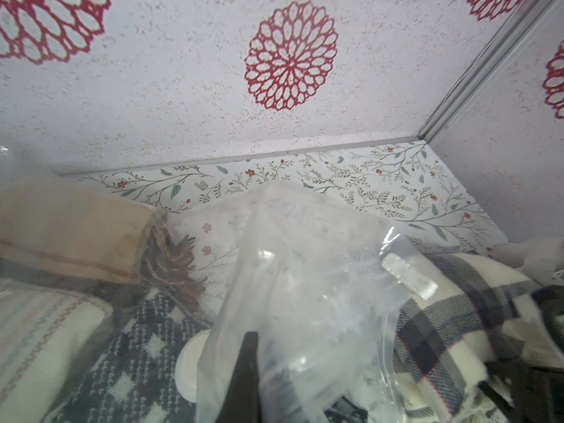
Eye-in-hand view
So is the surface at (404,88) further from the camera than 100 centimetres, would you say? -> no
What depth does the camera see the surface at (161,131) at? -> 41.2 centimetres
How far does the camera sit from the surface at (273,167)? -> 48.2 centimetres
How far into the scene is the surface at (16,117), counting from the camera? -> 31.3 centimetres
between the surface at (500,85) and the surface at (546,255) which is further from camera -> the surface at (500,85)
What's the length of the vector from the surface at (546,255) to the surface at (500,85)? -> 36.9 centimetres
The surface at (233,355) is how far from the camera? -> 21.0 centimetres
